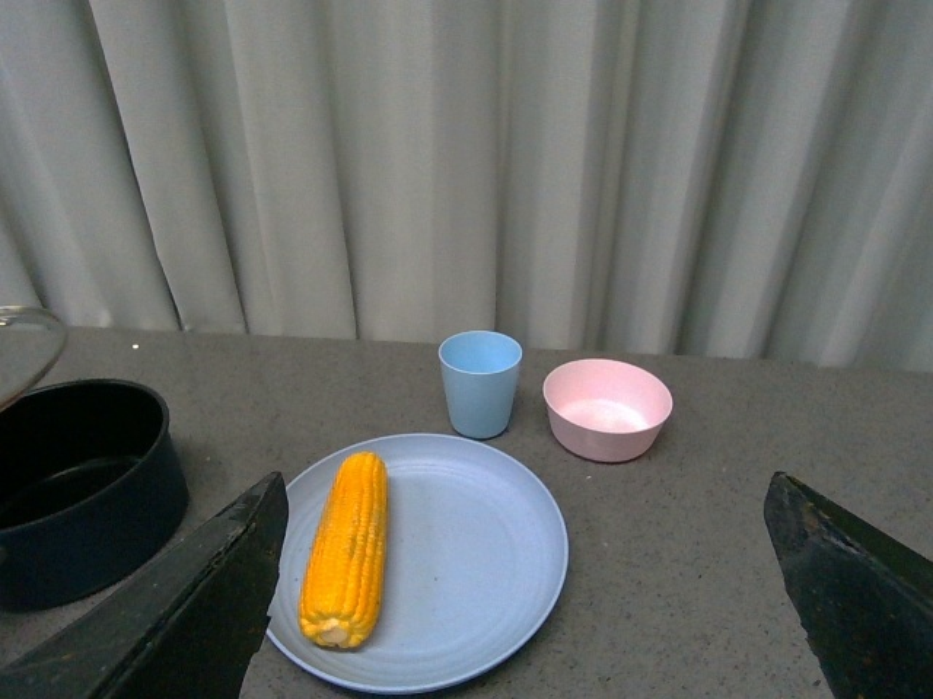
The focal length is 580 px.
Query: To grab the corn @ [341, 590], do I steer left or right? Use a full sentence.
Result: Relative to the gripper, the corn @ [341, 590] is on the left.
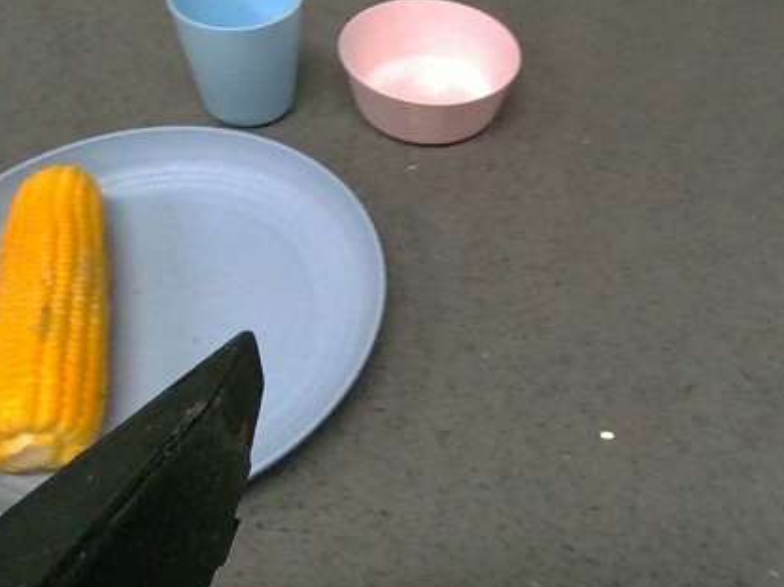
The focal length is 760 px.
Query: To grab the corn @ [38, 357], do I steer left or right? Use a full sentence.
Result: Relative to the gripper, the corn @ [38, 357] is on the left.
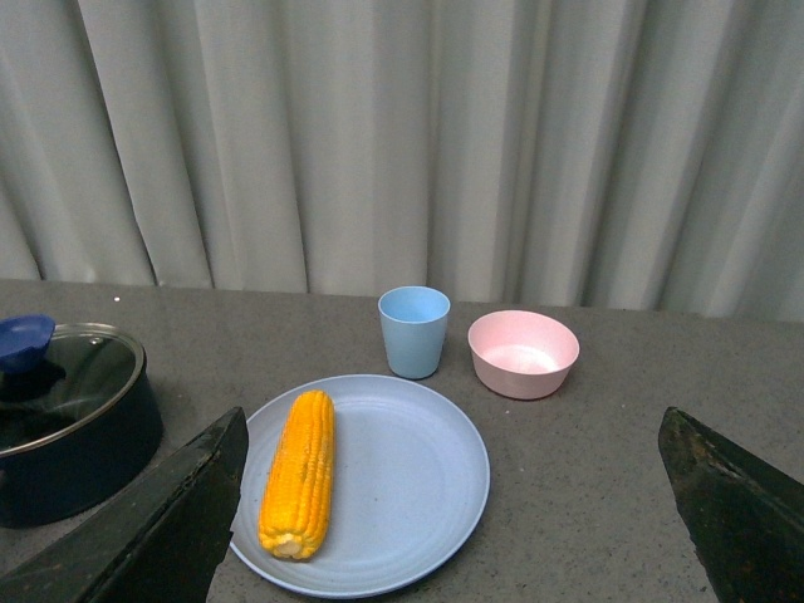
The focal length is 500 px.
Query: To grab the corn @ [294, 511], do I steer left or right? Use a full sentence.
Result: Relative to the gripper, the corn @ [294, 511] is on the left.
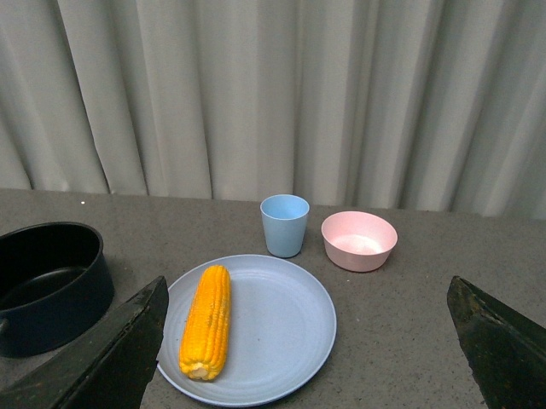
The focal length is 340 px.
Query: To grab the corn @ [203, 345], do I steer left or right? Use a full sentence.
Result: Relative to the gripper, the corn @ [203, 345] is on the left.
